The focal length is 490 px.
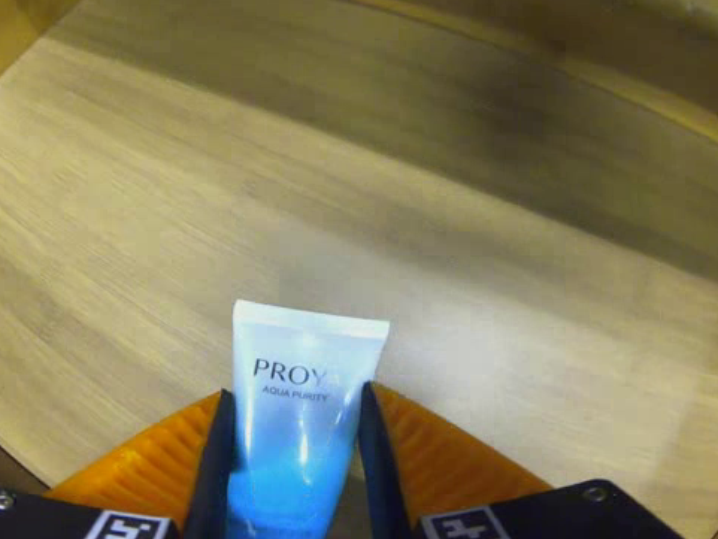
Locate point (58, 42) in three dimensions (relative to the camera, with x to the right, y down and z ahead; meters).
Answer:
(-0.177, -0.150, 0.220)

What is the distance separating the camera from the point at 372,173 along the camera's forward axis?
19.9 centimetres

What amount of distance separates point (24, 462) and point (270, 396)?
0.124 m

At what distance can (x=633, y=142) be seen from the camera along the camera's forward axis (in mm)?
207

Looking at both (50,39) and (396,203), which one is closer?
(396,203)

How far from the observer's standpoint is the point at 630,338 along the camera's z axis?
0.594 feet

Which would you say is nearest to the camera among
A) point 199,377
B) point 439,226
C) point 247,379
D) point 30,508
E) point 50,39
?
point 30,508

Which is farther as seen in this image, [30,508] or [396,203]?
[396,203]

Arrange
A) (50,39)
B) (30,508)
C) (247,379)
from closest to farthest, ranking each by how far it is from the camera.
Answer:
1. (30,508)
2. (247,379)
3. (50,39)

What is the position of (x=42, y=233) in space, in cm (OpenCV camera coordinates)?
(-14.0, -1.3, 18.5)

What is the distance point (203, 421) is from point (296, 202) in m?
0.107

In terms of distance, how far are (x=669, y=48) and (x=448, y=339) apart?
0.183 m

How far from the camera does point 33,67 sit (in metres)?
0.214

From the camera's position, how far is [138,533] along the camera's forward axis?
67 millimetres

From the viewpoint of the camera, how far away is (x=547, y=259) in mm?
190

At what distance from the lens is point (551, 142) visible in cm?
20.5

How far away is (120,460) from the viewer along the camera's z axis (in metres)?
0.098

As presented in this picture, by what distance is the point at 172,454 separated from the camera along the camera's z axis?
0.106 m

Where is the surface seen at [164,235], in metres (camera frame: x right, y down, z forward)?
(-0.079, -0.015, 0.188)

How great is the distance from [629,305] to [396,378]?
103 millimetres

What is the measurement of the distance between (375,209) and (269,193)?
44mm

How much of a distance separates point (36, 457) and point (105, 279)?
0.313ft

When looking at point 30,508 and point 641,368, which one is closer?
point 30,508
